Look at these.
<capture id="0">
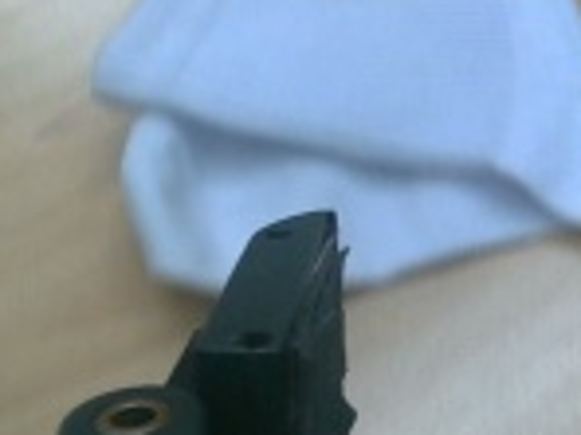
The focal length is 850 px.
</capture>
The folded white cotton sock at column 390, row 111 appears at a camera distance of 222 mm.
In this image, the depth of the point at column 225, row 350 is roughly 81 mm.
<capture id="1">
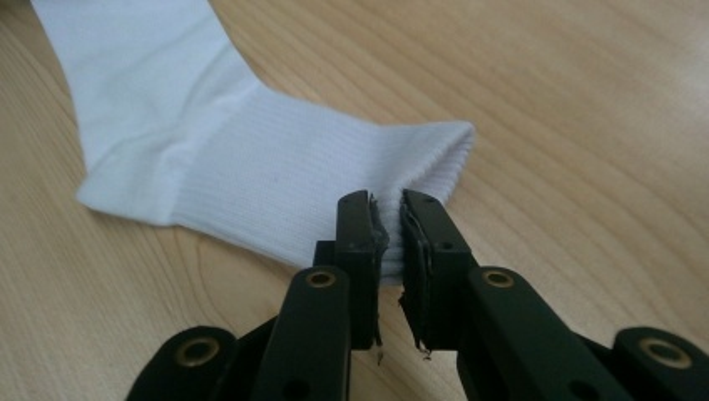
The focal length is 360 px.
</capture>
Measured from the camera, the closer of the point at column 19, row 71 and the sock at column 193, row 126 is the sock at column 193, row 126.
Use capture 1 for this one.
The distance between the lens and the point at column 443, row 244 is 78 mm.
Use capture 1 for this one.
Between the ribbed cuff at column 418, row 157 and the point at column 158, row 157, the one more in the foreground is the ribbed cuff at column 418, row 157.
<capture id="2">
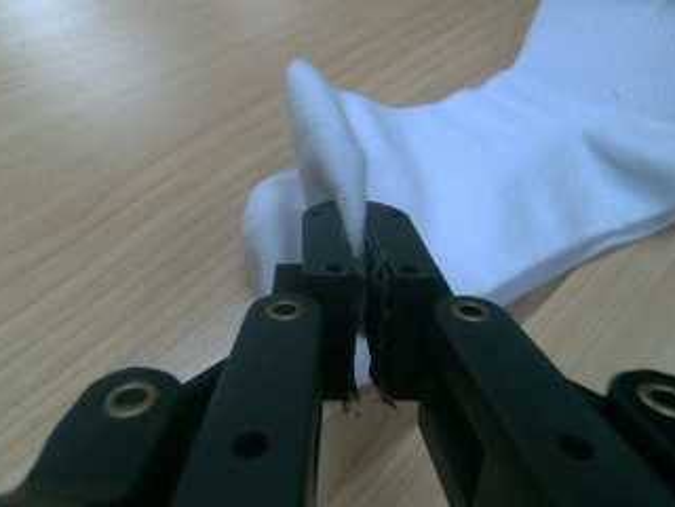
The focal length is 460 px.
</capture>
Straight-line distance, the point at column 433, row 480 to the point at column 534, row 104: 157 mm.
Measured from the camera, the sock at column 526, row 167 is 178 mm away.
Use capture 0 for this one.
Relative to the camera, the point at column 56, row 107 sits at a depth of 247 mm.
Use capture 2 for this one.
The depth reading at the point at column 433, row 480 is 130 mm.
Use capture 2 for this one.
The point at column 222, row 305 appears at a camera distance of 157 mm.
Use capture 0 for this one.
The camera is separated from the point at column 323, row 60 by 233 mm.
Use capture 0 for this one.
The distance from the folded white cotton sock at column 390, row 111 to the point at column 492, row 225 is 40 mm.
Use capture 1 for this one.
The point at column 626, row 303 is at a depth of 122 mm.
